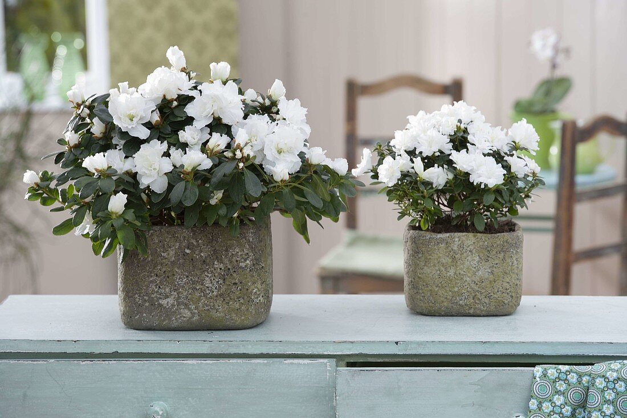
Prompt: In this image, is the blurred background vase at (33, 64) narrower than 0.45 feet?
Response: Yes.

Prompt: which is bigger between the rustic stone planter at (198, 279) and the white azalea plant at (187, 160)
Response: white azalea plant

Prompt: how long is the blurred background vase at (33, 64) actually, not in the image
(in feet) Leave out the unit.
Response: 0.6

